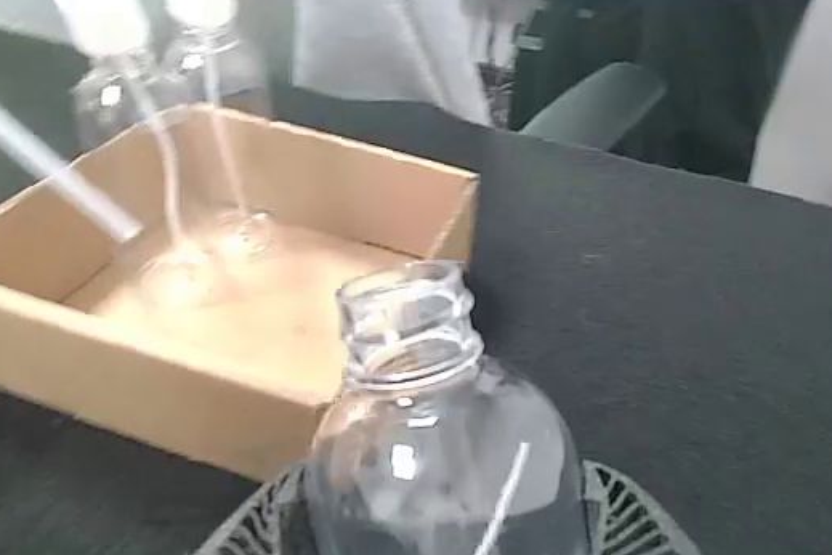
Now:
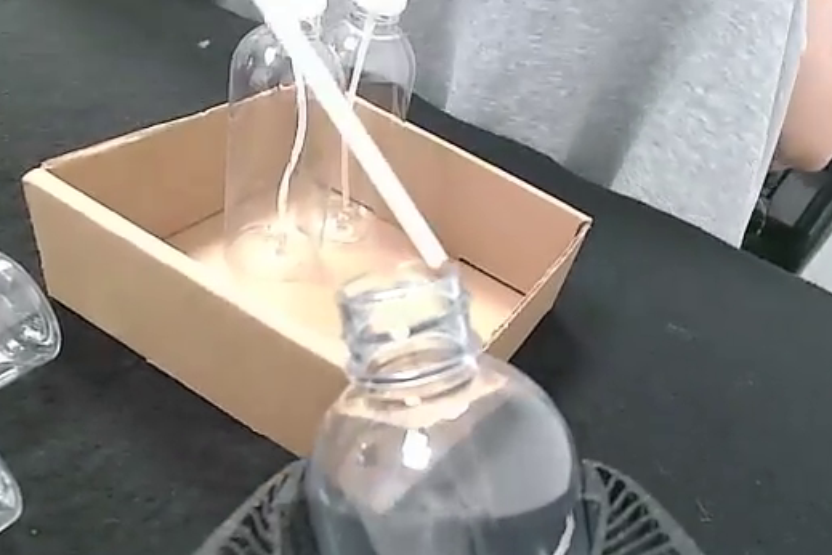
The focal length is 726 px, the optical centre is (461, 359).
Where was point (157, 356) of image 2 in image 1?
[85, 411]
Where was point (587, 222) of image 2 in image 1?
[474, 178]
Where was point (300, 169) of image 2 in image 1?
[185, 194]
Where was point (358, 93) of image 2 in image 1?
[220, 106]
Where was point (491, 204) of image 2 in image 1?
[379, 182]
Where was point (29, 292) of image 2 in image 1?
out of view
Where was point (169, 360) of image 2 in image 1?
[96, 411]
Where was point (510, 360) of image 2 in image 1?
hidden
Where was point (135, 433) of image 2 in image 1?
[79, 489]
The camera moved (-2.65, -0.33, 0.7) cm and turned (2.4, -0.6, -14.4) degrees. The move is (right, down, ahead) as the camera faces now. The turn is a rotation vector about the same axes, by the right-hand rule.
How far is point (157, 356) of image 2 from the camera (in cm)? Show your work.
Same point in image 1: (85, 411)
Lens distortion: small
With the camera's turn undone = (85, 411) rotated by (-2.4, 0.6, 14.4) degrees = (89, 347)
Disparity in x = 89 - 157 = -68 px
Pixels from centre = 89 - 461 = -372 px
Depth = (focal length * move right - pixels from centre * move ahead) / disparity = (726 * (-2.65) - (-372) * 0.7) / (-68) = (-1923.9 - (-260.4)) / (-68) = -1663.5 / (-68) = 24.5 cm
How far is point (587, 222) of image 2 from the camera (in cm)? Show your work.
Same point in image 1: (474, 178)
Lens distortion: small
With the camera's turn undone = (474, 178) rotated by (-2.4, 0.6, 14.4) degrees = (522, 219)
Disparity in x = 522 - 587 = -65 px
Pixels from centre = 522 - 461 = 61 px
Depth = (focal length * move right - pixels from centre * move ahead) / disparity = (726 * (-2.65) - 61 * 0.7) / (-65) = (-1923.9 - 42.7) / (-65) = -1966.6 / (-65) = 30.3 cm
